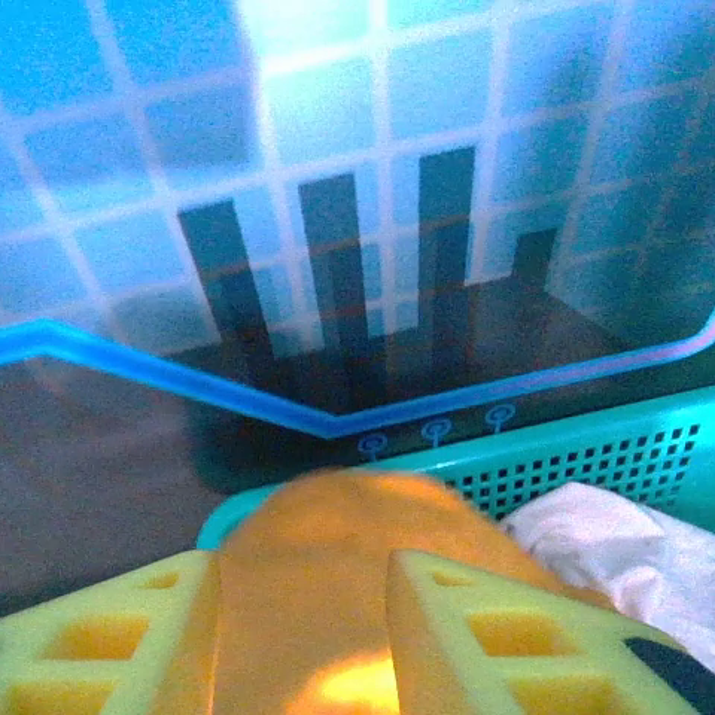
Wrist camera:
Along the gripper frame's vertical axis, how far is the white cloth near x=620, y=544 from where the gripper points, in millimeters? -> 168mm down
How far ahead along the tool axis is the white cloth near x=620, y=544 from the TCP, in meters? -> 0.19m
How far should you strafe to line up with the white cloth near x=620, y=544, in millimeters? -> 186mm to the right
